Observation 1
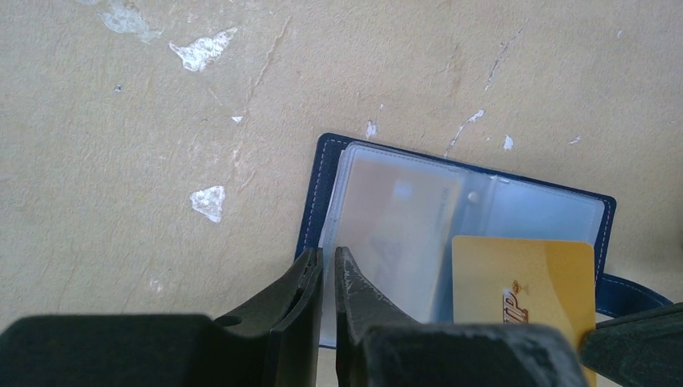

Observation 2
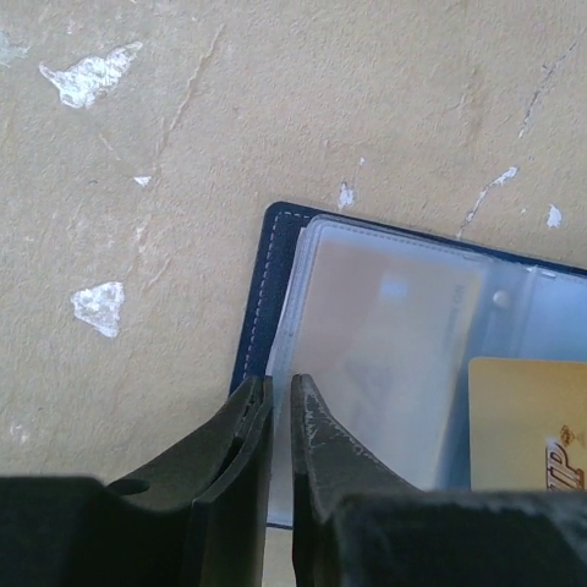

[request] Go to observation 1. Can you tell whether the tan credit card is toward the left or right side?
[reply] Right
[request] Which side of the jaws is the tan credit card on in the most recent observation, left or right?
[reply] Right
